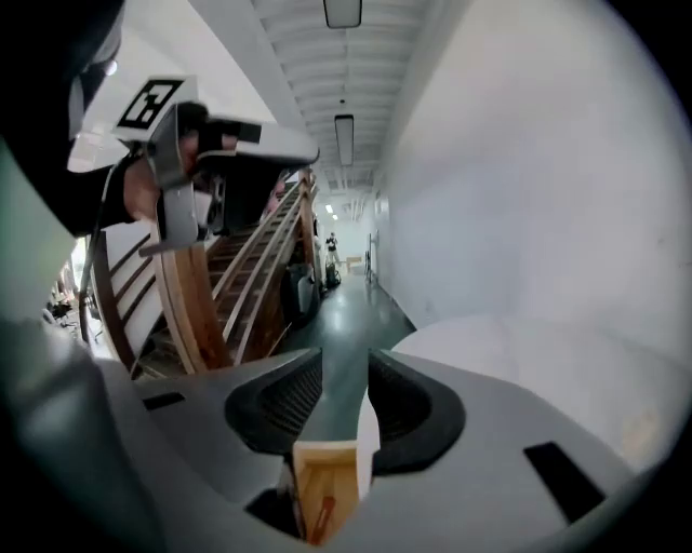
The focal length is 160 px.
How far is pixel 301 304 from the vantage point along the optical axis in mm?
1952

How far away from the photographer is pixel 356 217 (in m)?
3.79

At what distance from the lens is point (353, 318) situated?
223.2cm

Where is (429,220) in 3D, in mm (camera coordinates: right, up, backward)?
(657, 401, -1165)

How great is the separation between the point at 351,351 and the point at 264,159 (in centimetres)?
168.7

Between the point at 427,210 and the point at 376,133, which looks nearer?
the point at 427,210

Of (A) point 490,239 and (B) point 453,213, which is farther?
(B) point 453,213

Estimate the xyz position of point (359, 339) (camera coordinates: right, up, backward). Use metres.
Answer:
(0.154, -0.749, -1.730)

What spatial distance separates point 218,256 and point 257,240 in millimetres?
1302

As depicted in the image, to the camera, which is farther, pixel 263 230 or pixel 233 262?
pixel 263 230

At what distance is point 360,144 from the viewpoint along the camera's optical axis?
231.0cm

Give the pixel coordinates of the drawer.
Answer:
[324, 484]

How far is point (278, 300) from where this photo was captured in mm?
1636

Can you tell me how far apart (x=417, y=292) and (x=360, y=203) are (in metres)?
2.84

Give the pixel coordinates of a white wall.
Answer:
[540,162]

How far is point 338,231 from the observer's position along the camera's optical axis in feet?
12.92

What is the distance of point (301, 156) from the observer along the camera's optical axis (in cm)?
12.9

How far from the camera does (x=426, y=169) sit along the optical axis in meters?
1.08

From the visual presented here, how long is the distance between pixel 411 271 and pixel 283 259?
143.0 cm
